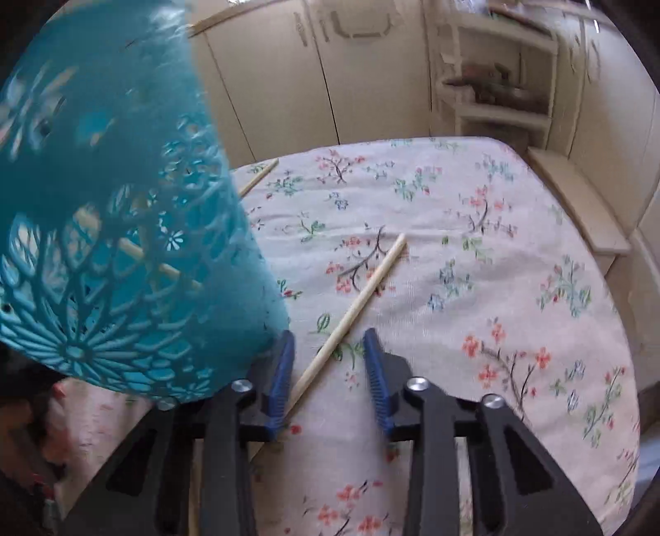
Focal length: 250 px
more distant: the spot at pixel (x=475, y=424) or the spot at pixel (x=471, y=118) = spot at pixel (x=471, y=118)
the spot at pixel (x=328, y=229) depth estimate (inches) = 7
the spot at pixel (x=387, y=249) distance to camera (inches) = 6
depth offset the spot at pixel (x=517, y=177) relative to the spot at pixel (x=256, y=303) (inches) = 3
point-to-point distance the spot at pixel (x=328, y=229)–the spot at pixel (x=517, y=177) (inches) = 7
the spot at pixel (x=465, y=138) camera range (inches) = 9
